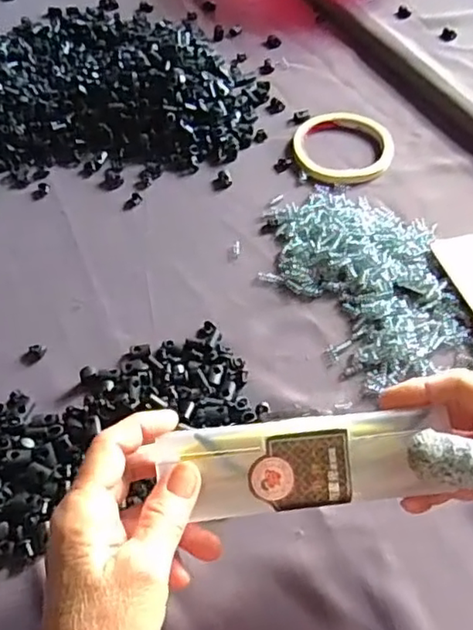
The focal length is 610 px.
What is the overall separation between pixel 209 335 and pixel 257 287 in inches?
2.44

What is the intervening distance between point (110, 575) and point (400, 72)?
1.939 ft

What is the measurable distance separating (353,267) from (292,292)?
0.169 feet

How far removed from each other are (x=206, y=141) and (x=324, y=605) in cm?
38.8

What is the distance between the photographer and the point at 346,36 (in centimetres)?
69.1

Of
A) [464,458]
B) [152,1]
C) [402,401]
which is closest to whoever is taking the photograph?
[464,458]

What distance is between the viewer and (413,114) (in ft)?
2.024

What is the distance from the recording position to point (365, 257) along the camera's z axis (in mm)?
482

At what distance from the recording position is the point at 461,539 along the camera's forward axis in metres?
0.377

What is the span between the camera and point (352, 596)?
352mm

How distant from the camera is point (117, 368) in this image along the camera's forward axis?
16.42 inches

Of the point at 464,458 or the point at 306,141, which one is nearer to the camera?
the point at 464,458

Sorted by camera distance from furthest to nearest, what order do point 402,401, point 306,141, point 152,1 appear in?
point 152,1 > point 306,141 > point 402,401

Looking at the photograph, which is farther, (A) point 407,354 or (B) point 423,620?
(A) point 407,354

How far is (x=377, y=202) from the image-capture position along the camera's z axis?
1.783 feet

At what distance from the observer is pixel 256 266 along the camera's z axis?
485mm

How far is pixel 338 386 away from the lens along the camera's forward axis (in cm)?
43.1

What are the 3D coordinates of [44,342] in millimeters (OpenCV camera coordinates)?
(-136, 19, 429)

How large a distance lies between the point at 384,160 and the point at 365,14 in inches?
9.32

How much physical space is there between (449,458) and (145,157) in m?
0.371

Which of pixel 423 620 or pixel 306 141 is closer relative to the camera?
pixel 423 620

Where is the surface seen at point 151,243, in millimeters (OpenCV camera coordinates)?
(-70, -58, 494)

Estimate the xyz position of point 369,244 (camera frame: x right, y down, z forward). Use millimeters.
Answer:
(106, -57, 488)
